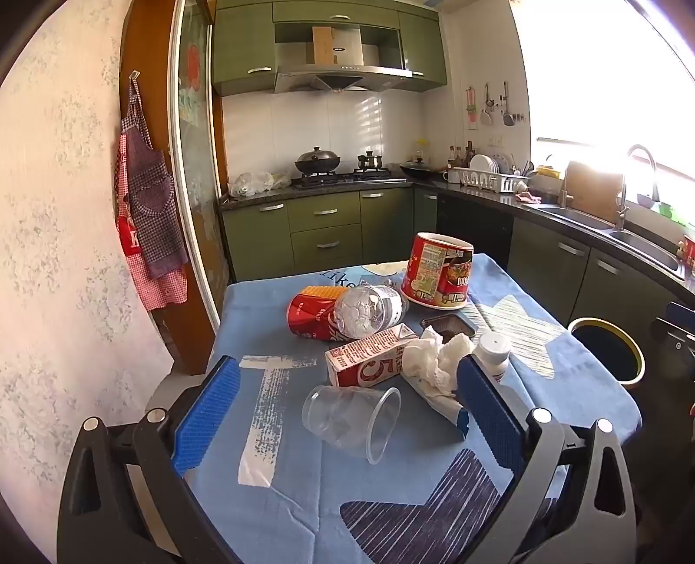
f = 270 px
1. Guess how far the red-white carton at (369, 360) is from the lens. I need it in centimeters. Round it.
30 cm
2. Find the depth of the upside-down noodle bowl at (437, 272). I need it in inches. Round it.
16 in
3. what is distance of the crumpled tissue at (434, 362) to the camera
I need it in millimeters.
275 mm
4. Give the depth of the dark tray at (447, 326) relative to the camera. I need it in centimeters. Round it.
39 cm
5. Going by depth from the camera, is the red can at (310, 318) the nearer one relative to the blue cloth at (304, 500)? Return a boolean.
False
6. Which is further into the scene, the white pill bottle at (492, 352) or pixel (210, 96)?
Pixel (210, 96)
